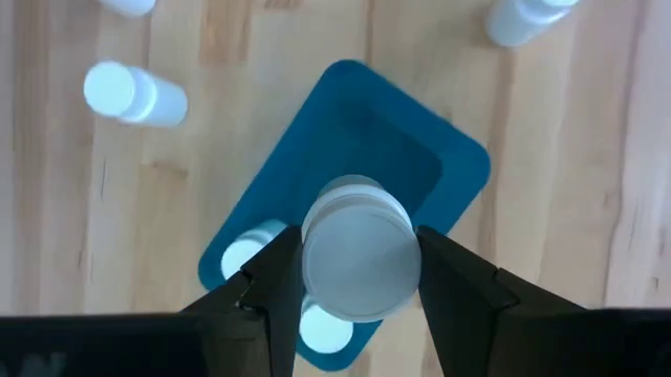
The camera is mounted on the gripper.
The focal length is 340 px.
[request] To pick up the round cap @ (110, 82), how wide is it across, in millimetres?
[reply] Approximately 33 mm
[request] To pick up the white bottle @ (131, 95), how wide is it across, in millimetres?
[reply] Approximately 38 mm
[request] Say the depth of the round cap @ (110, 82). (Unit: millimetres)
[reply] Approximately 225 mm
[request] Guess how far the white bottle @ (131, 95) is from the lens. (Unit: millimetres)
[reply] Approximately 226 mm
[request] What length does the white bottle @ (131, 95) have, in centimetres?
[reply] Approximately 7.5 cm
